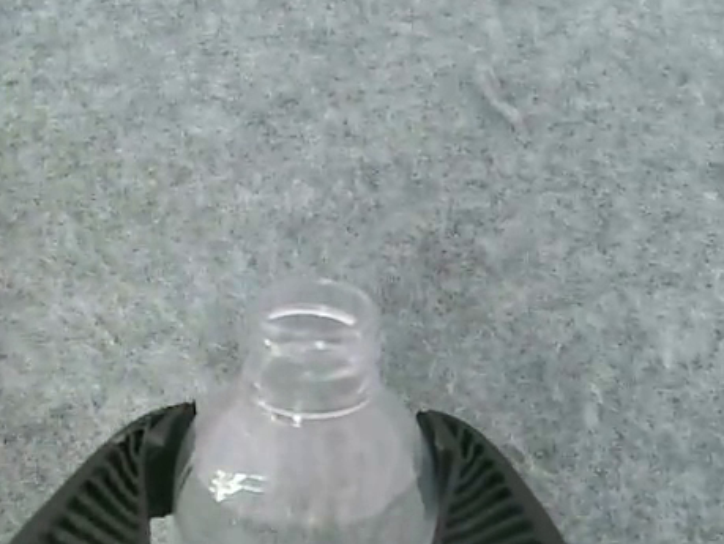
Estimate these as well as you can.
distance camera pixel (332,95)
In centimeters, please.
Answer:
27.1 cm
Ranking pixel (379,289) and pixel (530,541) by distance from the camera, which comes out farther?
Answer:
pixel (379,289)
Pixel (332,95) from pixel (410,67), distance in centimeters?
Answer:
3.3 cm
